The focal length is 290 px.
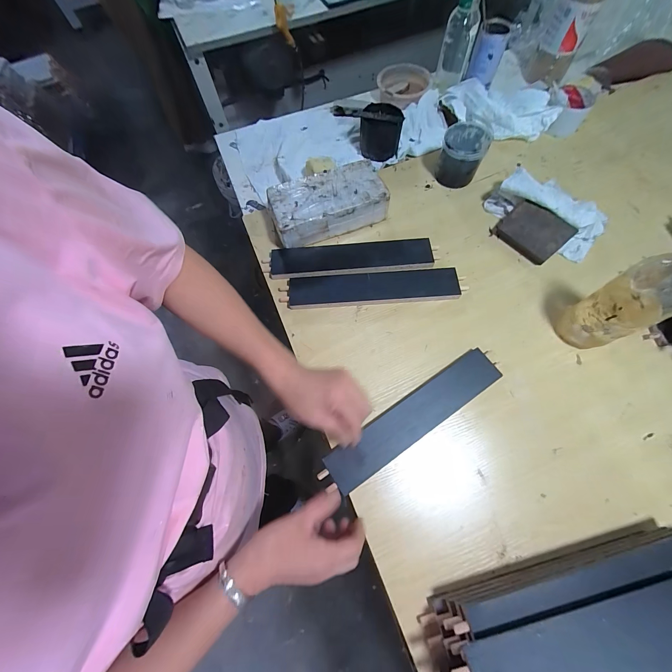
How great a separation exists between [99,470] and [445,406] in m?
0.39

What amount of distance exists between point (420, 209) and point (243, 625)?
1.46m

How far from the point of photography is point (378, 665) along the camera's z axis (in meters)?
0.94

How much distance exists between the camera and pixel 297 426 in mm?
1211

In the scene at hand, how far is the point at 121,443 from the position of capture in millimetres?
199

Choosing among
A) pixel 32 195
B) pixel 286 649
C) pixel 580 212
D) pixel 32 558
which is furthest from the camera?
pixel 286 649

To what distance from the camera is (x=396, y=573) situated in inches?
14.29

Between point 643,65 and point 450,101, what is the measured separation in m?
0.50

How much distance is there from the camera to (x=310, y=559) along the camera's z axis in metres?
0.30

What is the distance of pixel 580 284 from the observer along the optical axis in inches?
19.70

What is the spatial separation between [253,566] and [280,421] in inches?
37.25

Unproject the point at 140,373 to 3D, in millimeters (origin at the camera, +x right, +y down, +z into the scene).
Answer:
(-148, 29, 222)

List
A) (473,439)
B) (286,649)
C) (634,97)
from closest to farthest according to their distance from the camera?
(473,439) → (634,97) → (286,649)

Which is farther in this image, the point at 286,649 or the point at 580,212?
the point at 286,649

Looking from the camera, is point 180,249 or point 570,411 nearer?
point 180,249

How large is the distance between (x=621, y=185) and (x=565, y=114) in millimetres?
183

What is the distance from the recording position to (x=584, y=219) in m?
0.49

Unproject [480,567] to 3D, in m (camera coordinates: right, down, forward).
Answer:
(0.179, 0.287, 0.361)

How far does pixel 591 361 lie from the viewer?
1.483 feet

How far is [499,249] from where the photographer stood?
53.7 centimetres

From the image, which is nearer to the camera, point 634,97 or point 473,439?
point 473,439

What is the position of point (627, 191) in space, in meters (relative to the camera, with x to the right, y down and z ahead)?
(0.564, -0.280, 0.564)

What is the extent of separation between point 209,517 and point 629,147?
0.98 metres
